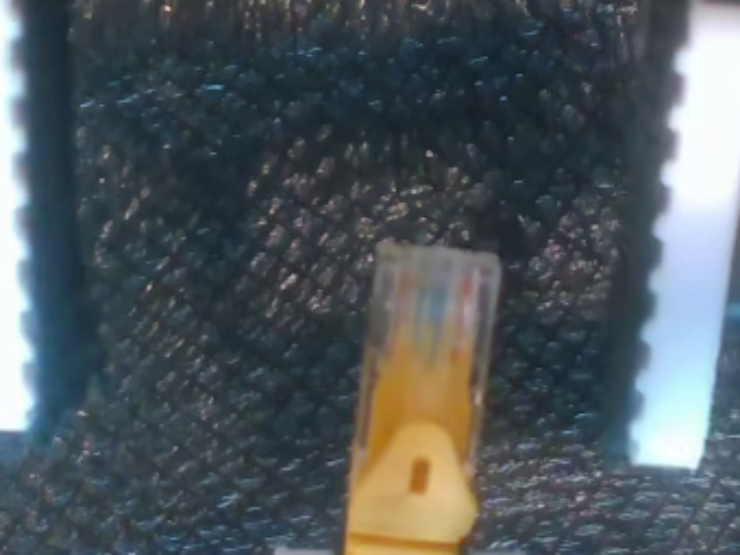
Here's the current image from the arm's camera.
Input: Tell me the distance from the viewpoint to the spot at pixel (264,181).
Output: approximately 406 mm
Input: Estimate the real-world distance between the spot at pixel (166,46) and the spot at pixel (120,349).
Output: approximately 95 mm
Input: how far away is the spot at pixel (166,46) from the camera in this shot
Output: approximately 416 mm
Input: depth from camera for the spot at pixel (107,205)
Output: approximately 409 mm
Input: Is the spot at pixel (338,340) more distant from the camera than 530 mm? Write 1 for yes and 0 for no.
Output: 0
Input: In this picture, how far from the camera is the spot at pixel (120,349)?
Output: approximately 402 mm
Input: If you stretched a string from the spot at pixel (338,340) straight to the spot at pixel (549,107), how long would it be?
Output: approximately 95 mm
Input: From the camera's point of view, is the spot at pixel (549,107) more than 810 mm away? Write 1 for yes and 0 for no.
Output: 0
